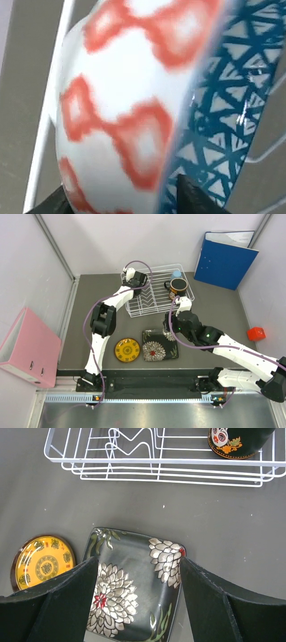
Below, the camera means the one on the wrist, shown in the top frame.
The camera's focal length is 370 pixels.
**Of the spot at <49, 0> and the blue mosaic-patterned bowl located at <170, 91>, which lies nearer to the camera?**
The blue mosaic-patterned bowl located at <170, 91>

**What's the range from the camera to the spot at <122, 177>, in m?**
About 0.085 metres

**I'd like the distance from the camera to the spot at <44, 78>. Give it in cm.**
About 20.2 centimetres

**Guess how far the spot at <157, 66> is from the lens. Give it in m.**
About 0.081 metres

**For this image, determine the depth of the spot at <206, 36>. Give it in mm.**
About 78 millimetres

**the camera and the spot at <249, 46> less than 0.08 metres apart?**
No

